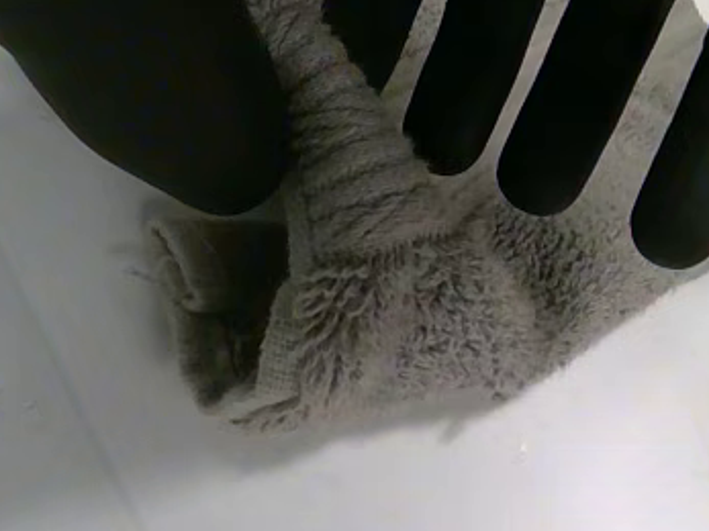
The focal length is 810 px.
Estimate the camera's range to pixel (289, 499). 12.2 centimeters
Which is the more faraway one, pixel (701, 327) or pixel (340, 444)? pixel (701, 327)
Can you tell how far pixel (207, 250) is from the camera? 12.5 centimeters
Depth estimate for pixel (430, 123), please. 14.0 centimeters
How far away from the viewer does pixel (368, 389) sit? 13.4 centimeters
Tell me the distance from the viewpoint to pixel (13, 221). 11.6 centimeters
